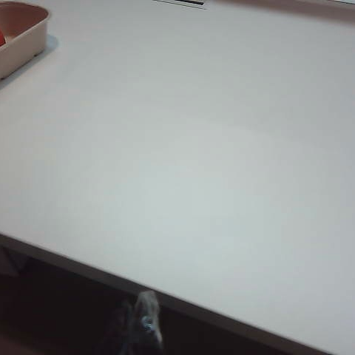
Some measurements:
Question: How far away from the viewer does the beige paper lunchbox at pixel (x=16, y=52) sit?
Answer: 44.3 centimeters

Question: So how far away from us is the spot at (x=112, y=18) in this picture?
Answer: 60.7 centimeters

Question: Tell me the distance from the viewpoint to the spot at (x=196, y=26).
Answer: 60.3 centimeters

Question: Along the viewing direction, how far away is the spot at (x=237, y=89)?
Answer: 47.0 centimeters

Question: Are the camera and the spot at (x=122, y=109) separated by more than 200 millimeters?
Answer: Yes

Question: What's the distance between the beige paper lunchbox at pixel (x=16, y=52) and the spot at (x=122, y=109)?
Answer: 16.6 centimeters

